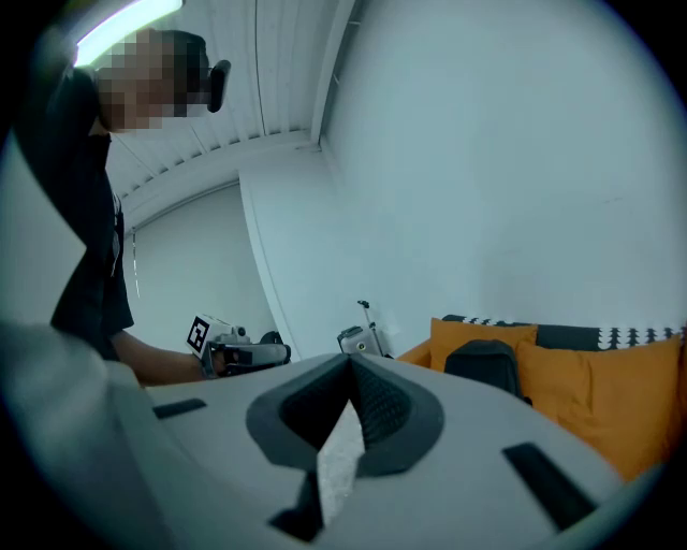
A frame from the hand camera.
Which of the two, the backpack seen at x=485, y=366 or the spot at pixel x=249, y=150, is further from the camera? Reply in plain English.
Farther: the spot at pixel x=249, y=150
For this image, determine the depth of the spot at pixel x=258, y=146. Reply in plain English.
Roughly 137 cm.
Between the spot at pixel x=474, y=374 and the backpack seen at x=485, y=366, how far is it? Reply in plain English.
I get 4 cm.
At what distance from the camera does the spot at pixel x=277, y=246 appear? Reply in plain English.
Around 145 cm.
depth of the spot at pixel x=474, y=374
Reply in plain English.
I'd estimate 32 cm.
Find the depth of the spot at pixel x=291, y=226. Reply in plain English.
Approximately 149 cm.
